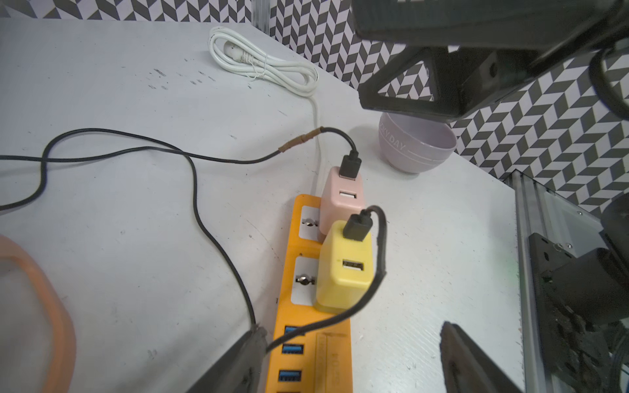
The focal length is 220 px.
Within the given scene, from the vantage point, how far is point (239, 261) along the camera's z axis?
18.4 cm

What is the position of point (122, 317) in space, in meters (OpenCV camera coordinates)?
(-0.128, 0.070, 0.141)

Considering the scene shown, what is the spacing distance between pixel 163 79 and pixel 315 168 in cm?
25.1

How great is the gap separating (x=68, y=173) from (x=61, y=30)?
28.8 cm

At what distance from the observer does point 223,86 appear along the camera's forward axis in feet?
1.131

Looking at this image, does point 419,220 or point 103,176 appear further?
point 419,220

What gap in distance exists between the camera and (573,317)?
0.231m

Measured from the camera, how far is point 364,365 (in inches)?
6.47

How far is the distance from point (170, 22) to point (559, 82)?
0.728 meters

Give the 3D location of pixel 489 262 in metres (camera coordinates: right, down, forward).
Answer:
(0.214, 0.074, 0.279)

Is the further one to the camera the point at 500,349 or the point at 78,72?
the point at 78,72

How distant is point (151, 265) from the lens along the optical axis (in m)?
0.164

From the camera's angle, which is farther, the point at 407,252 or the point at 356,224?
the point at 407,252

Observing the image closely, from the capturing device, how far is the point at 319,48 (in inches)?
22.88

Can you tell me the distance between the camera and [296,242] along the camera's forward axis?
0.583 ft

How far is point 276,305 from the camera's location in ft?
0.562

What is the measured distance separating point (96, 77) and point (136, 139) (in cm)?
12.5
